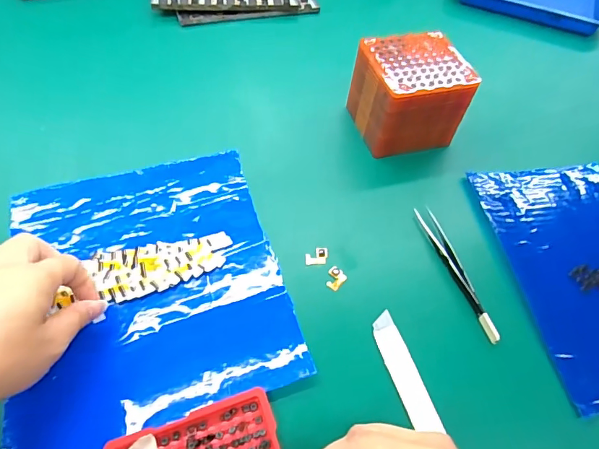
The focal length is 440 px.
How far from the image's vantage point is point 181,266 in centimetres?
34.9

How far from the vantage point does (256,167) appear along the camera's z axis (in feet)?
1.357

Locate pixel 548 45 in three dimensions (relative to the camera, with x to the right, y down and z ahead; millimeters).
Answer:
(336, -243, 578)

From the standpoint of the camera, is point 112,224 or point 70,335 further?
point 112,224

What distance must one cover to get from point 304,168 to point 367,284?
135 mm

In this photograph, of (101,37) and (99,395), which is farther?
(101,37)

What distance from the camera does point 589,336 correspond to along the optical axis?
0.328m

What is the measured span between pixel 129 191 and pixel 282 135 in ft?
0.504

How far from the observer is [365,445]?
0.220 meters

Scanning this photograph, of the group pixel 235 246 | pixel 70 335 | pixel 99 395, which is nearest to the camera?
pixel 70 335

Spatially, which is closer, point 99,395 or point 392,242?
point 99,395

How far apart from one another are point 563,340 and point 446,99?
22.2cm

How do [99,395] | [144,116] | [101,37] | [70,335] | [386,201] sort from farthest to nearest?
[101,37], [144,116], [386,201], [99,395], [70,335]

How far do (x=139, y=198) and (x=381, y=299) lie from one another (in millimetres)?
225

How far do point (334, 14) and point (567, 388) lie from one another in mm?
510

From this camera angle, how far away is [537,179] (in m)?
0.425

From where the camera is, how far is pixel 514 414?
30.2cm

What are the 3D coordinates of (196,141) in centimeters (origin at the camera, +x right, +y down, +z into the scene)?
(-10.0, -8.0, 42.9)

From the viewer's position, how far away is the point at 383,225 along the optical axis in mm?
386

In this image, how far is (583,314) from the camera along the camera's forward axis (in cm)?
34.0

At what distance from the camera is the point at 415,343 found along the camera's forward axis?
0.317m

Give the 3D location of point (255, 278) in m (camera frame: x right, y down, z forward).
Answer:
(-0.035, 0.043, 0.348)

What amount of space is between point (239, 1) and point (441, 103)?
319mm
